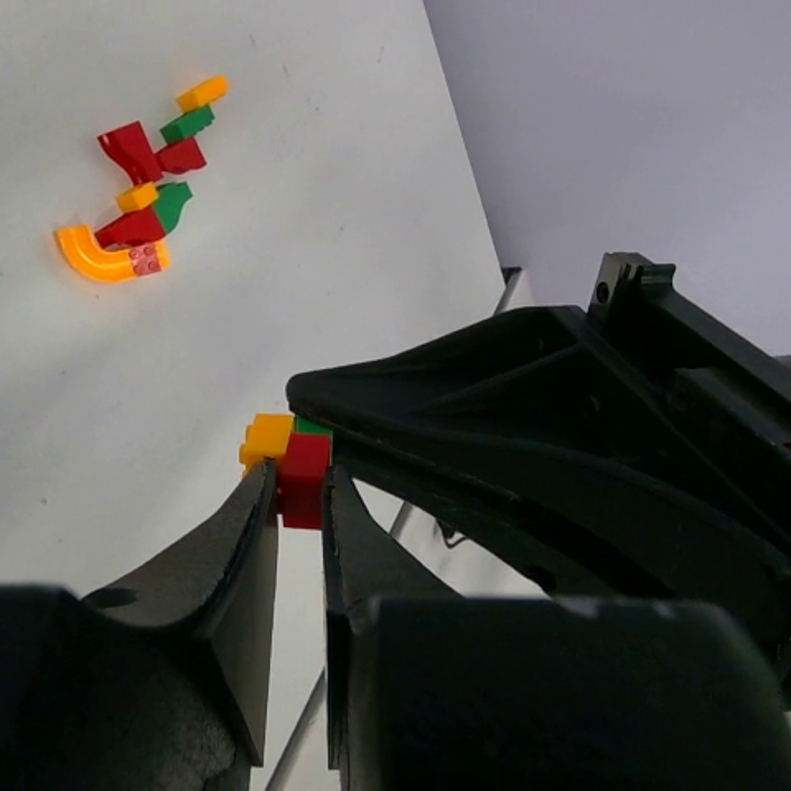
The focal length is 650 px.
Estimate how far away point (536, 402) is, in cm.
17.1
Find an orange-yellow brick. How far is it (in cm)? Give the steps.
Location: (266, 437)
Opposite edges: (245, 435), (286, 449)
Apparent size = sqrt((286 - 245)**2 + (449 - 435)**2) = 43 px
True size ~ 1.0 cm
Depth = focal length * true size / apparent size = 650 * 1.0 / 43 = 15.1 cm
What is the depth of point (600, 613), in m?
0.034
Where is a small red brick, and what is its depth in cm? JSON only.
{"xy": [305, 477], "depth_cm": 14.2}
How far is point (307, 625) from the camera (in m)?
0.492
